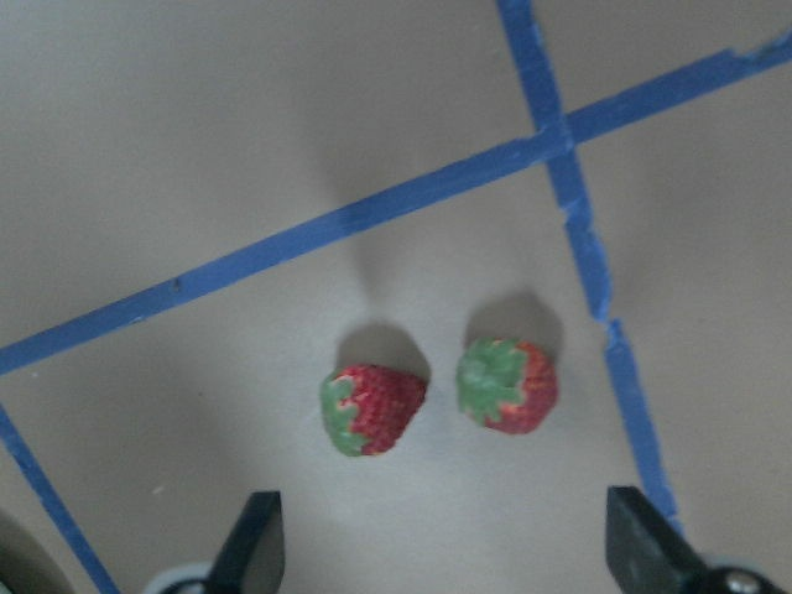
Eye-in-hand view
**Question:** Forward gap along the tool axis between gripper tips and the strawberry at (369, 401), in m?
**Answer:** About 0.025 m

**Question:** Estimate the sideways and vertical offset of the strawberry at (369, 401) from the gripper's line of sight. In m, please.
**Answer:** 0.021 m left, then 0.023 m up

